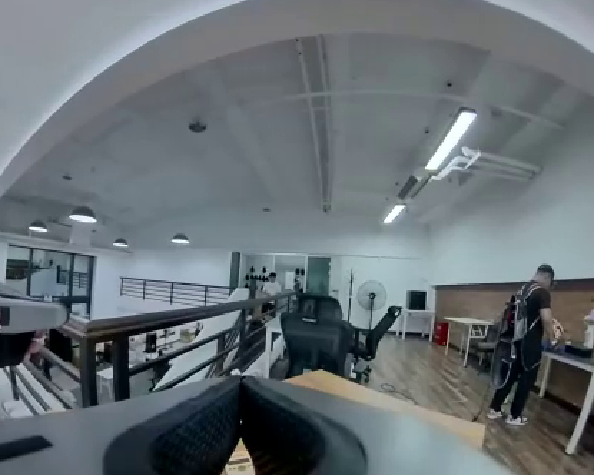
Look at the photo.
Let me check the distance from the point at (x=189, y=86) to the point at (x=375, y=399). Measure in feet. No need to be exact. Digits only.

11

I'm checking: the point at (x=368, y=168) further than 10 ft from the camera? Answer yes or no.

yes

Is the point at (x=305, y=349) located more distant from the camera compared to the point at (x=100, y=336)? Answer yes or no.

yes

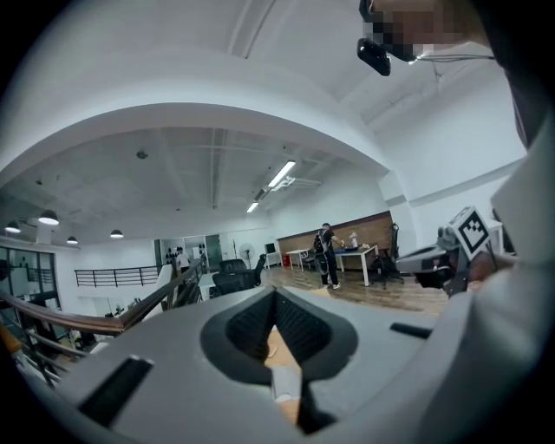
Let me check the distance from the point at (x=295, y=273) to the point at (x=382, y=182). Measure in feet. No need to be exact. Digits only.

12

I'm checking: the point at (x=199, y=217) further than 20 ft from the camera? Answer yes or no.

no

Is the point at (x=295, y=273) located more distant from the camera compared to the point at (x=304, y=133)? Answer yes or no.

yes

